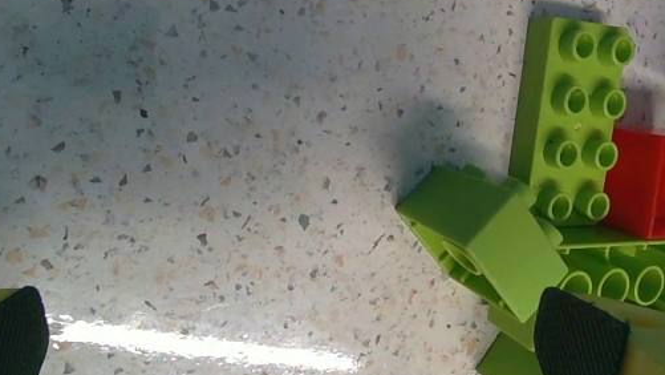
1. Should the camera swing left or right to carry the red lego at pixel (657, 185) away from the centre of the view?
left
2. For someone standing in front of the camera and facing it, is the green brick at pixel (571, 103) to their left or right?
left
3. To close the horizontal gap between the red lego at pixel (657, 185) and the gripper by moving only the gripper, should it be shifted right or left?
right
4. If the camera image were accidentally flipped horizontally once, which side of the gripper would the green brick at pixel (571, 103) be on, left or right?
left
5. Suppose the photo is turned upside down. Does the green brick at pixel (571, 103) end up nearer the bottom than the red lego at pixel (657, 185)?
yes
